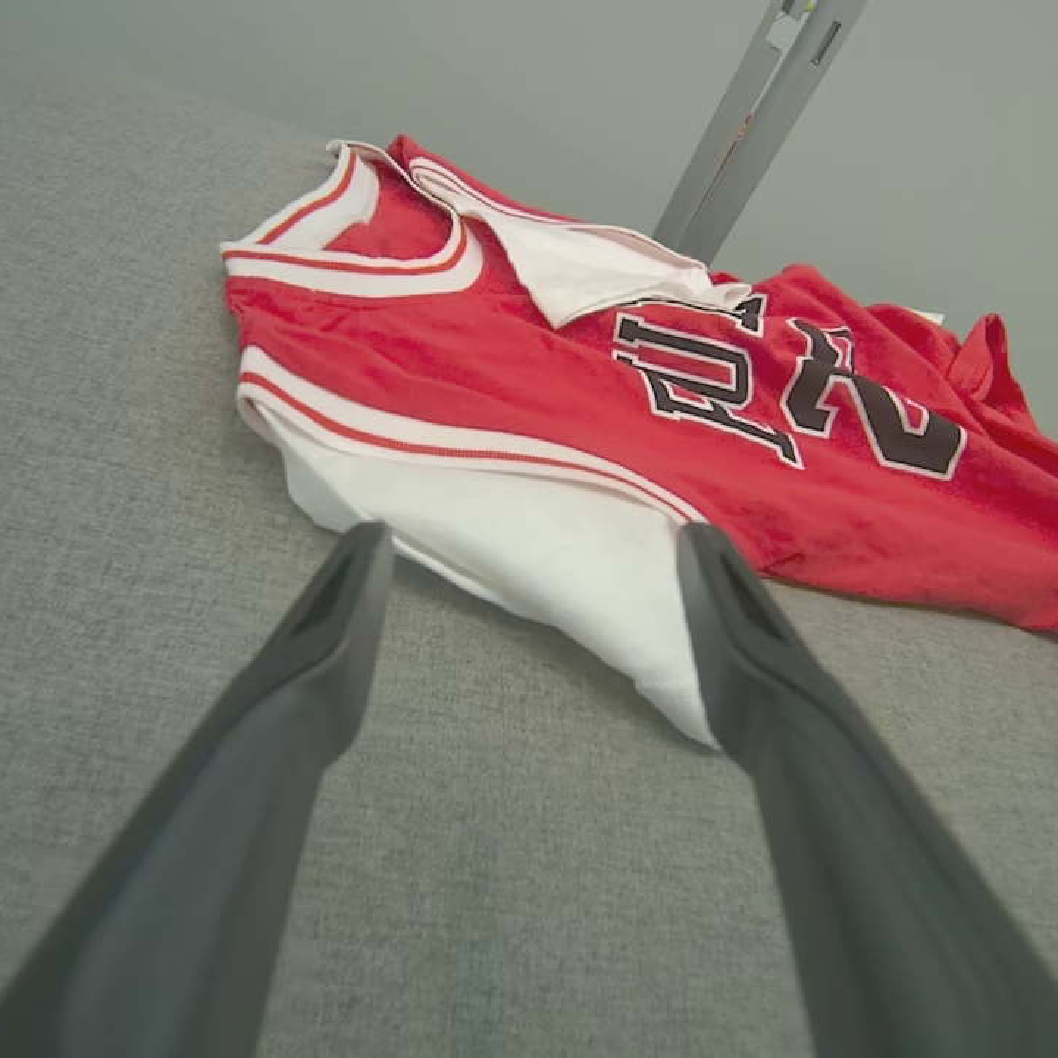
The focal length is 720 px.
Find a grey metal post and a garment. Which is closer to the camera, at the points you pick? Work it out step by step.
Grey metal post: pixel (761, 128), depth ≈ 65.5 cm
Garment: pixel (563, 426), depth ≈ 23.2 cm
Depths: 23.2 < 65.5
Answer: garment
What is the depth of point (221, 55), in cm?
60.1
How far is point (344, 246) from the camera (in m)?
0.273
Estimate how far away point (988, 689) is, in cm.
23.4
